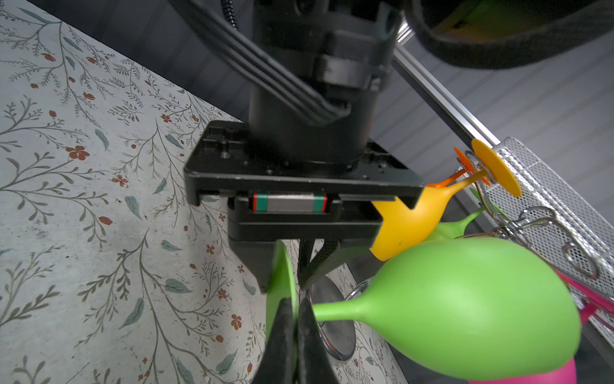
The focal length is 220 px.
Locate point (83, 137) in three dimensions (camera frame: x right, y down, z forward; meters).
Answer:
(-0.248, -0.054, 0.251)

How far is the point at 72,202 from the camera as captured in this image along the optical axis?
0.684 feet

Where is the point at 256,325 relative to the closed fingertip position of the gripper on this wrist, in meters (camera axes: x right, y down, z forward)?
(-0.051, 0.123, 0.194)

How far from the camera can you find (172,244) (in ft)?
0.862

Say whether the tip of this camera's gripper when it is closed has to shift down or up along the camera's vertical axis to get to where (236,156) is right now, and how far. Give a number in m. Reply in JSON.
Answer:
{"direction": "up", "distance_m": 0.063}

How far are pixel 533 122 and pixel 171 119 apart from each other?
0.781m

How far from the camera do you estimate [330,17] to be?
0.062 meters

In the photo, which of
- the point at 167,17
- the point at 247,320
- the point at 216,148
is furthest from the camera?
the point at 167,17

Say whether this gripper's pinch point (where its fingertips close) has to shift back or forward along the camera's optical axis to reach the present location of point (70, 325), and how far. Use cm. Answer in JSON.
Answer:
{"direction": "forward", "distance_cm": 7.0}

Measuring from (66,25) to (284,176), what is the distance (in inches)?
18.85

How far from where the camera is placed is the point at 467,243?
11.3 cm

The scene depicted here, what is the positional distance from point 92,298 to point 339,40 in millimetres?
254

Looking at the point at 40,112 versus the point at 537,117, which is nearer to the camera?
the point at 40,112

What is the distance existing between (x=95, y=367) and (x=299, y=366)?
200 mm

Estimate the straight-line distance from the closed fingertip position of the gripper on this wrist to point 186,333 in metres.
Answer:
0.190

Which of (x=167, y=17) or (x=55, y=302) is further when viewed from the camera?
(x=167, y=17)

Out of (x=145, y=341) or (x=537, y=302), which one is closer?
(x=537, y=302)

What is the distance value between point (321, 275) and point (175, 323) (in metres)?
0.178

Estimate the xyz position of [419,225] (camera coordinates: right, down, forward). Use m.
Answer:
(0.155, 0.045, 0.268)

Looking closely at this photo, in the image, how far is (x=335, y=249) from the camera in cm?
10.7

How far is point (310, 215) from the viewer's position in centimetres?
8.6

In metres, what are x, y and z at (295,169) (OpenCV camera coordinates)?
(0.000, -0.007, 0.083)

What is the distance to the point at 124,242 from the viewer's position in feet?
0.734

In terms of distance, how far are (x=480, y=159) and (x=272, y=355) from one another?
305mm

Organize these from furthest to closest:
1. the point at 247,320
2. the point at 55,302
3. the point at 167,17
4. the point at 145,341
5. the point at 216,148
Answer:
the point at 167,17 > the point at 247,320 > the point at 145,341 > the point at 55,302 > the point at 216,148

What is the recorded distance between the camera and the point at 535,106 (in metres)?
0.497

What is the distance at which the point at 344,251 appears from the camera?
10.6 cm
